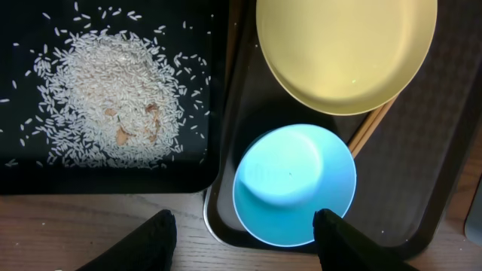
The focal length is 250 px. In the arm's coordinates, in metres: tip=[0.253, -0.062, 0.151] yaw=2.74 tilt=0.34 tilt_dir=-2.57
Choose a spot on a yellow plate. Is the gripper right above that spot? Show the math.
Yellow plate: at (345, 46)
Going straight down, the gripper lands at: (212, 143)
Offset right in the image ≈ 0.139 m
Offset up in the image ≈ 0.098 m
Image right, in the arm's axes = (cos(yaw), sin(yaw)) = (cos(2.74), sin(2.74)) = (-0.920, 0.391)
Image up, in the arm's axes = (-sin(yaw), cos(yaw)) = (-0.391, -0.920)
Move = offset right × image right + offset up × image up = 0.139 × (-0.920, 0.391) + 0.098 × (-0.391, -0.920) = (-0.166, -0.036) m
New position = tip + move = (0.253, -0.062) + (-0.166, -0.036) = (0.087, -0.098) m
Length of the move = √((-0.166)² + (-0.036)²) = 0.170 m
Lined up (within 0.02 m)? 0.170 ≥ 0.02, so no
